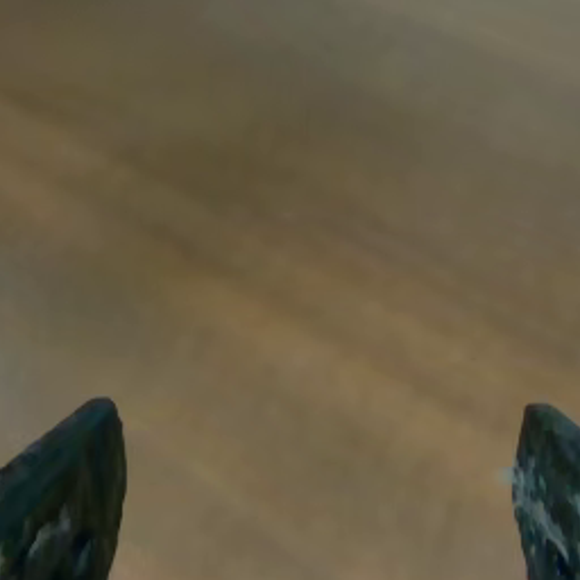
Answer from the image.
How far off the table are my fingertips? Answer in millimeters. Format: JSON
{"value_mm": 362}
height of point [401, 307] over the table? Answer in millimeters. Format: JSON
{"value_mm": 0}
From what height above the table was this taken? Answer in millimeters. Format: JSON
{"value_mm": 459}
